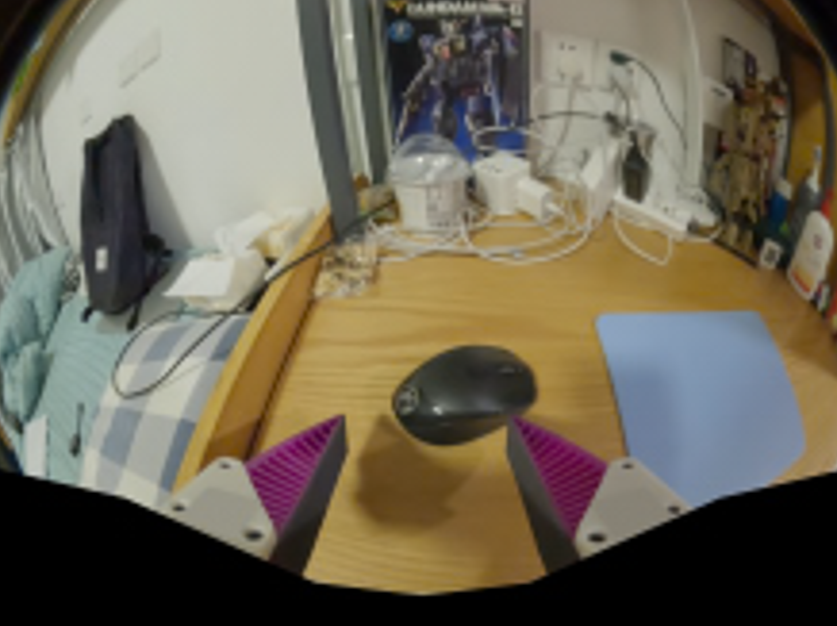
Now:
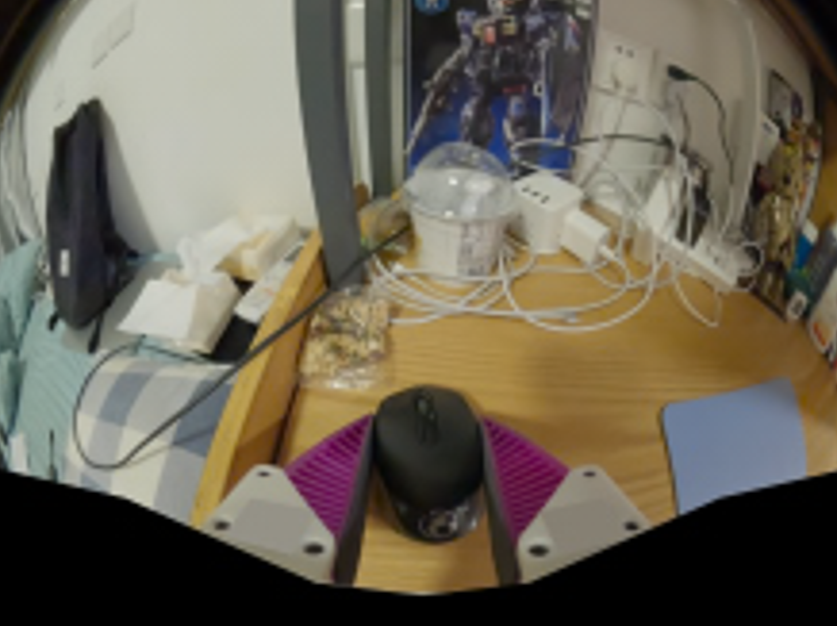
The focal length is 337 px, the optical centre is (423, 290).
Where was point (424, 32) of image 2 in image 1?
[398, 56]
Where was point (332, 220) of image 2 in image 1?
[336, 192]
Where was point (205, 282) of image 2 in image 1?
[240, 256]
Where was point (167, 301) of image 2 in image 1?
[206, 271]
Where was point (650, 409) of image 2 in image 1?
[585, 316]
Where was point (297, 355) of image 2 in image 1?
[312, 281]
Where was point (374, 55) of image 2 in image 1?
[365, 75]
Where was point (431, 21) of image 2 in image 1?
[402, 47]
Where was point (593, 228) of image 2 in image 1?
[538, 189]
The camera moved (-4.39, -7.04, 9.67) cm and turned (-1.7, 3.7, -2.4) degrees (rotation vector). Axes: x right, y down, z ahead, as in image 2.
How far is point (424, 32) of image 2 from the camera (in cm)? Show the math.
Match in image 1: (398, 56)
Lens distortion: too large to triangulate
Depth ≈ 25.2 cm
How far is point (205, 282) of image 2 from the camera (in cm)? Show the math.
Match in image 1: (240, 256)
Lens distortion: too large to triangulate
Depth ≈ 35.4 cm
